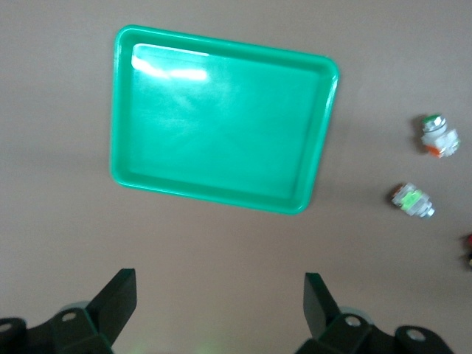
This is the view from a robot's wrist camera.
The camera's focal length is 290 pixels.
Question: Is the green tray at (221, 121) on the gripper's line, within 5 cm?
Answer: No

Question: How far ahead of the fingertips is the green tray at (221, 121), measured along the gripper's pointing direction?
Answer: Approx. 31.7 cm.

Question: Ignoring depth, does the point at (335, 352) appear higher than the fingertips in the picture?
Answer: No.

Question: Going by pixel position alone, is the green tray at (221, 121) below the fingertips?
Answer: No.

